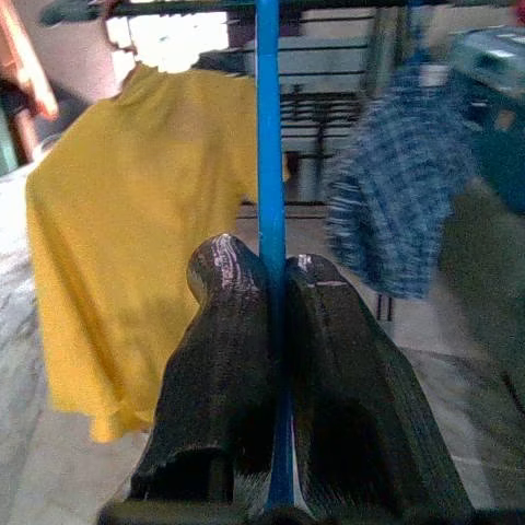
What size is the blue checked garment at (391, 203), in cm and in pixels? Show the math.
Actual span ≈ 28.2 cm
Endpoints: (361, 279), (446, 65)
Span in pixels = √((446 - 361)² + (279 - 65)²) = 230 px
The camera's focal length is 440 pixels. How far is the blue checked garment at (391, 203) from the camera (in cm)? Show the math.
Depth = focal length · actual span / span in pixels = 440 · 28.2 / 230 = 53.9 cm
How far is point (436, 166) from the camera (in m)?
0.541
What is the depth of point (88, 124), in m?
0.519
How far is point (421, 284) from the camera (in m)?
0.587
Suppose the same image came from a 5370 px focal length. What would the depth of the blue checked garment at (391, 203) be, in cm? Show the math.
Depth = focal length · actual span / span in pixels = 5370 · 28.2 / 230 = 658.4 cm
